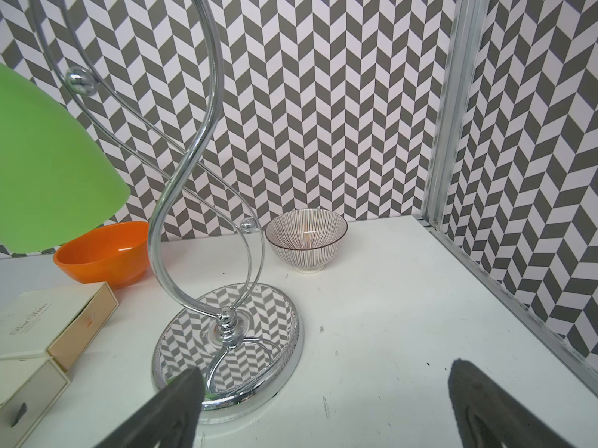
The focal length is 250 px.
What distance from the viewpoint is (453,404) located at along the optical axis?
3.53 inches

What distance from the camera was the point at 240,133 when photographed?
450 mm

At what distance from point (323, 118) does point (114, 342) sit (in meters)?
0.433

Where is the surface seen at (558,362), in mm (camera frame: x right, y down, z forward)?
(273, 137, 259)

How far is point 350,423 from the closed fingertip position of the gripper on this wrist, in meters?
0.159

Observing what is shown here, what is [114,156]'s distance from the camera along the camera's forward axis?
17.35 inches

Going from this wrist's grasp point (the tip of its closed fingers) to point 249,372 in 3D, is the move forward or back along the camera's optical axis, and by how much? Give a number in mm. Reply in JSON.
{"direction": "forward", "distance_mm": 138}

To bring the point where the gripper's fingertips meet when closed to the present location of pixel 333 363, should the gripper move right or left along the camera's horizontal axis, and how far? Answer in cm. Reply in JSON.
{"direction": "right", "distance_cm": 3.0}

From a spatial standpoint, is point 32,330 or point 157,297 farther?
point 157,297

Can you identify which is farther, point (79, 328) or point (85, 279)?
point (85, 279)

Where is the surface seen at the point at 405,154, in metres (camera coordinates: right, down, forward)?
(0.212, -0.129, 0.501)

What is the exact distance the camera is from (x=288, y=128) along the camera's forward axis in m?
0.456

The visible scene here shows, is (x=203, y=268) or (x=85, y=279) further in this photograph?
(x=203, y=268)

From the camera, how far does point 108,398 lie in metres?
0.231

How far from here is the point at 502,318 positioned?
1.018 ft

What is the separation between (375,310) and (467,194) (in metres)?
0.294

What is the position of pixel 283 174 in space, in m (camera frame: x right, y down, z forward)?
(-0.030, -0.089, 0.490)

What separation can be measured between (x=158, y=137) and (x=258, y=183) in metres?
0.185

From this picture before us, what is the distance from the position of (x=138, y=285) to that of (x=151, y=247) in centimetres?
25.0

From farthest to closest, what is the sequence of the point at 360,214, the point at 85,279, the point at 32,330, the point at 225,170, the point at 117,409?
1. the point at 360,214
2. the point at 225,170
3. the point at 85,279
4. the point at 32,330
5. the point at 117,409

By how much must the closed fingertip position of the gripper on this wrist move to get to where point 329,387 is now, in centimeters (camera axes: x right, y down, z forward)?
(2.3, 9.2, 14.2)

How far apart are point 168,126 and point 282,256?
29.0 centimetres

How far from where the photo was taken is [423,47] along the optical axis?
16.83 inches

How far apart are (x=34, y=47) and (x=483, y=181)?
70.9 cm

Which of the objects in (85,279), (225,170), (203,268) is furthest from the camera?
(225,170)

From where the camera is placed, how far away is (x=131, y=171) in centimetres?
45.5

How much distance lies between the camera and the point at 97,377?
9.82 inches
